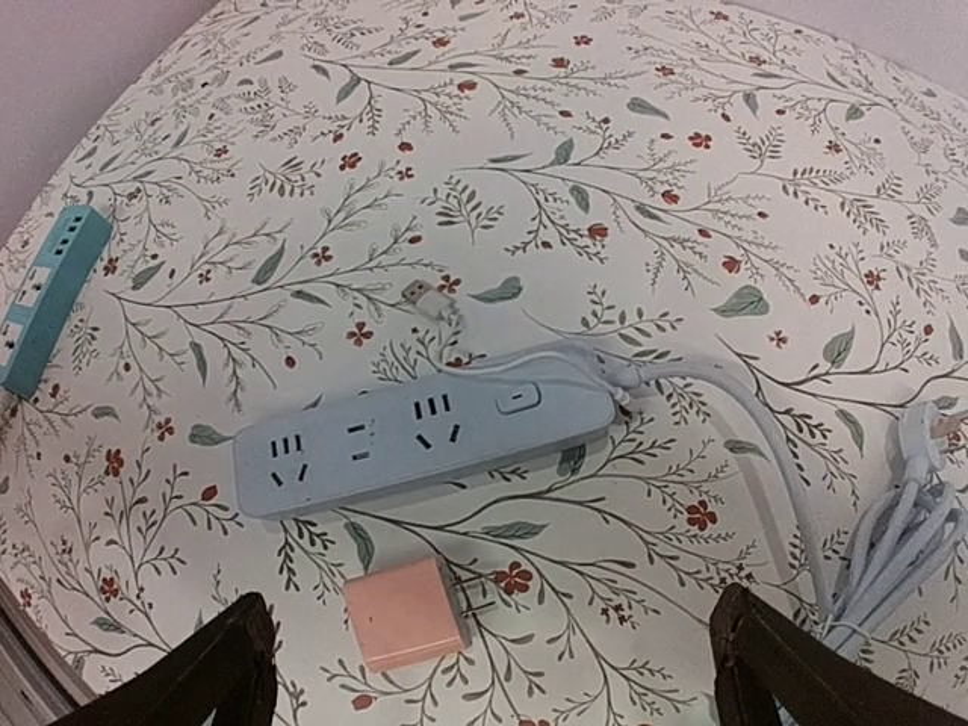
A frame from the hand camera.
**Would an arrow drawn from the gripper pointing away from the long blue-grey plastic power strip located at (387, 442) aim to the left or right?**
Right

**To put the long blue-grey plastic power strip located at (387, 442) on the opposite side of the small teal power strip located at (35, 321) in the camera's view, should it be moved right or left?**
Left

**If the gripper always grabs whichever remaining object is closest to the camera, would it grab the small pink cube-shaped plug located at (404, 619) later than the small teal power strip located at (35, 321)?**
No

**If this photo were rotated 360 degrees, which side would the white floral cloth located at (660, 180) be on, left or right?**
Right

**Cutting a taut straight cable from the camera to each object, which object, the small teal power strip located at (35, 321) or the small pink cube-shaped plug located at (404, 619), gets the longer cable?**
The small teal power strip

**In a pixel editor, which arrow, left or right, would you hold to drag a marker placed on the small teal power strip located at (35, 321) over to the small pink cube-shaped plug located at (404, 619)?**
Right

